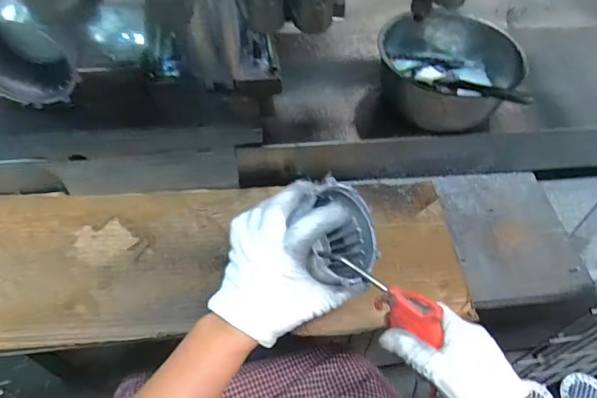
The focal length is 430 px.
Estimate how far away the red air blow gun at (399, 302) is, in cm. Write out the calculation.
Opposite edges: (318, 254), (443, 318)
True size ≈ 13.2 cm
Size in the image = sqrt((443 - 318)^2 + (318 - 254)^2) = 140 px
Distance = focal length * true size / size in the image = 430 * 13.2 / 140 = 40.5 cm
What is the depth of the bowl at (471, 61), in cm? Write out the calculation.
Opposite edges: (379, 70), (526, 70)
True size ≈ 20.2 cm
Size in the image = 526 - 379 = 147 px
Distance = focal length * true size / size in the image = 430 * 20.2 / 147 = 59.1 cm
